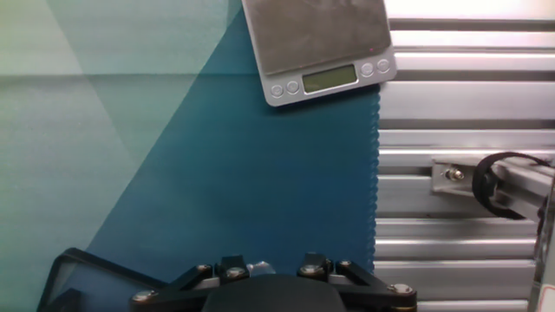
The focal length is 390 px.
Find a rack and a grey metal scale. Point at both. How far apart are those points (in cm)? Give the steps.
Rack: pixel (78, 269), depth ≈ 33.6 cm
Grey metal scale: pixel (316, 48), depth ≈ 29.9 cm
Difference in the image plane ≈ 26.9 cm
Depth difference = 33.6 - 29.9 = 3.7 cm
Distance = √(difference in the image plane² + depth difference²) = √(26.9² + 3.7²) = 27.2 cm
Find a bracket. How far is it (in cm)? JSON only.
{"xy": [498, 176], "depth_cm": 29.2}
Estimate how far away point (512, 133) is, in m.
0.330
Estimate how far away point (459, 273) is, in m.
0.348
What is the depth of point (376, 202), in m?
0.336
